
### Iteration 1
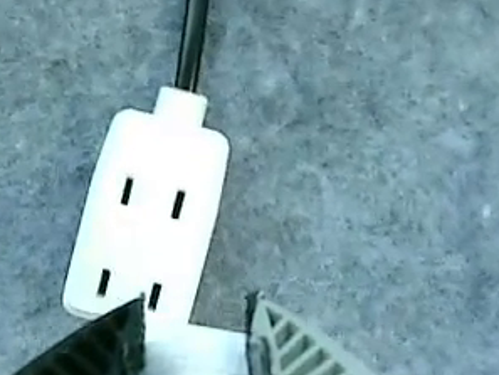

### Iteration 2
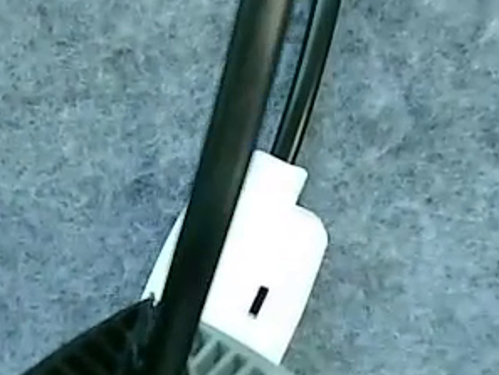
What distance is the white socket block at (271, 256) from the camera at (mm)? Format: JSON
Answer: {"result_mm": 143}
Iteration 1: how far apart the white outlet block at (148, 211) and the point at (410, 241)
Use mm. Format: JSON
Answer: {"result_mm": 67}
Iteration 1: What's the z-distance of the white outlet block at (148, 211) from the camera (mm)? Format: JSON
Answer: {"result_mm": 171}
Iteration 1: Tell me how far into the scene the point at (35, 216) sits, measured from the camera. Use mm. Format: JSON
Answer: {"result_mm": 190}
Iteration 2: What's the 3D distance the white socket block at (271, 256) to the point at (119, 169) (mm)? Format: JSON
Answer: {"result_mm": 39}
